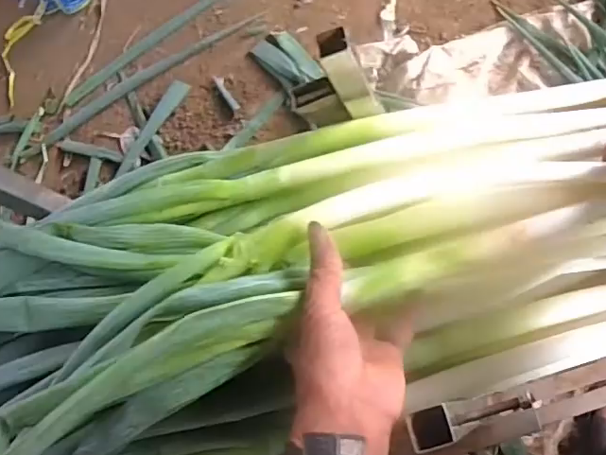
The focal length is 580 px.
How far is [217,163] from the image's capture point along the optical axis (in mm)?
526

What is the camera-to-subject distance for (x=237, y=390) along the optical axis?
43.5 cm

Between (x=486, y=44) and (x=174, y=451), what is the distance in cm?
72.9

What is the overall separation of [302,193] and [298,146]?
0.050m

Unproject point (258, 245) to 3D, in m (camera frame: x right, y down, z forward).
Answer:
(-0.031, 0.012, 0.403)

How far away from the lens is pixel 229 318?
0.377 m

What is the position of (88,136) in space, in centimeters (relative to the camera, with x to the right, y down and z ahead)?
(-44.5, -19.0, 111.5)

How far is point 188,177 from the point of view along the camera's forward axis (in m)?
0.527

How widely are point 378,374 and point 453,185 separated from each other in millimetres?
140

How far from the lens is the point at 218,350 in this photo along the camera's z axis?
1.279 ft

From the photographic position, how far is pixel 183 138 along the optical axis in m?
1.025

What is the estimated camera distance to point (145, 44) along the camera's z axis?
3.743 feet

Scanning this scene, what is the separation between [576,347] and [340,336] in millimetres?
224

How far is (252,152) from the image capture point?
0.519m

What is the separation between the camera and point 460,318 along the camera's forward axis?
0.431 meters

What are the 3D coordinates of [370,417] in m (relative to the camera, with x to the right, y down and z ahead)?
(0.036, 0.109, 0.324)
